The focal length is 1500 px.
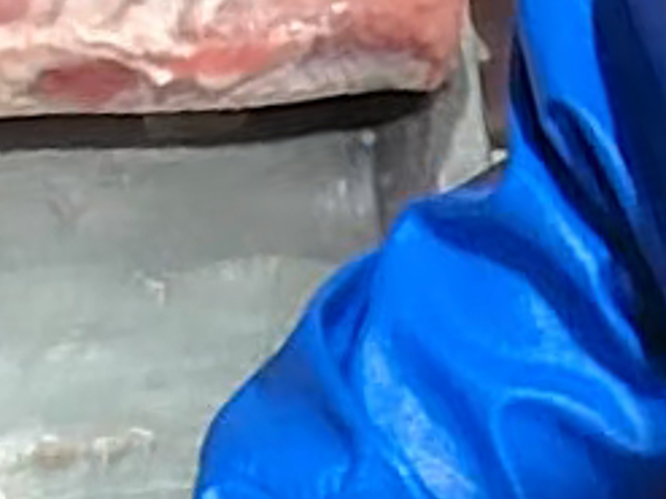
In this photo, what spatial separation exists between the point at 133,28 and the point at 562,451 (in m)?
0.35

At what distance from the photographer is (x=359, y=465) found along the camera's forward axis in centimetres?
35.8

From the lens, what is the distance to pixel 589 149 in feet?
1.16

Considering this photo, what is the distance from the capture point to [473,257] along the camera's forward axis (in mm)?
377

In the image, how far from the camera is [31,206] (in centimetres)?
67.7

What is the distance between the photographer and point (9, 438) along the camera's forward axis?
0.61 m

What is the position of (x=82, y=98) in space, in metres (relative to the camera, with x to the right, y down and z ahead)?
(-0.111, -0.067, 0.665)

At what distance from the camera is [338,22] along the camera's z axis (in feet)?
2.18

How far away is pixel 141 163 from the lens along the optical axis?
0.70 m

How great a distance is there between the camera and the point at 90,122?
0.69 metres

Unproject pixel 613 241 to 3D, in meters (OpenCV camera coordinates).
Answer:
(0.062, -0.002, 0.364)

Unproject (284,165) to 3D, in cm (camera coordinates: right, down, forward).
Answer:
(-2.3, -3.9, 70.8)

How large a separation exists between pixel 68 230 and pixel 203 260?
62 millimetres

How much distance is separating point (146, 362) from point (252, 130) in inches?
5.30

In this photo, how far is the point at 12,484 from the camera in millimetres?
596
